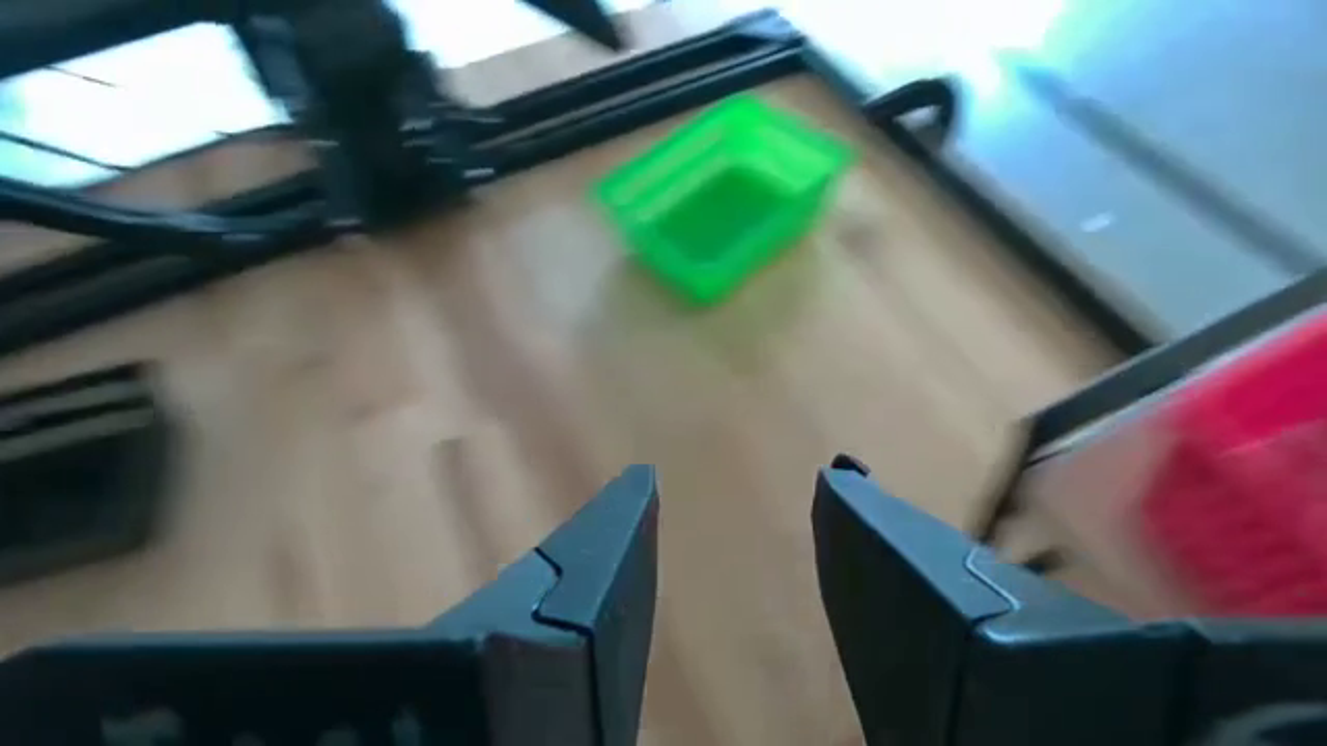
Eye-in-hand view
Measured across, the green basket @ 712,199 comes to fifteen centimetres.
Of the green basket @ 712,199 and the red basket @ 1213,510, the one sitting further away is the green basket.
